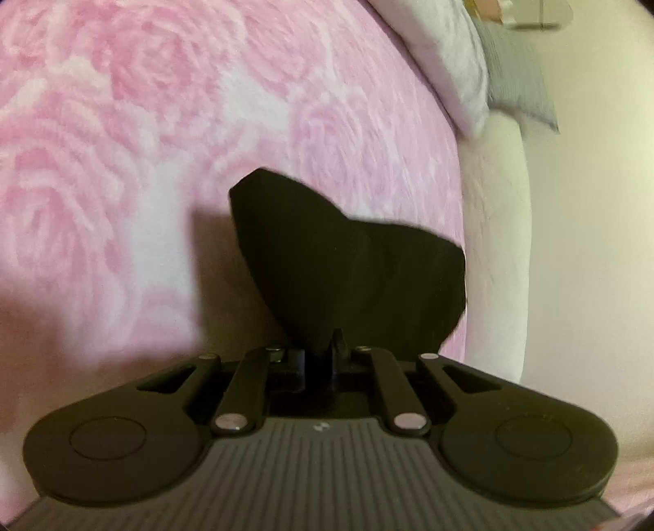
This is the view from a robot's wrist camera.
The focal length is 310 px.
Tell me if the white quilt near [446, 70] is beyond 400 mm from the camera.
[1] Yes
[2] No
1
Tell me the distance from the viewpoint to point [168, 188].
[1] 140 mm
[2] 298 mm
1
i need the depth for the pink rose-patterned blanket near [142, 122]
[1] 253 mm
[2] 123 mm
2
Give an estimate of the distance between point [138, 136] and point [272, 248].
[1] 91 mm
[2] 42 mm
1
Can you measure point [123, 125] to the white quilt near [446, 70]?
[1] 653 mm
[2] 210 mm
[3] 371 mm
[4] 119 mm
1
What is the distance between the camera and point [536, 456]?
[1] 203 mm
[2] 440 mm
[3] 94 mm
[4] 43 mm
4
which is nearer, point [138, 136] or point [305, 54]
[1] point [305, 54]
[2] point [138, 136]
2
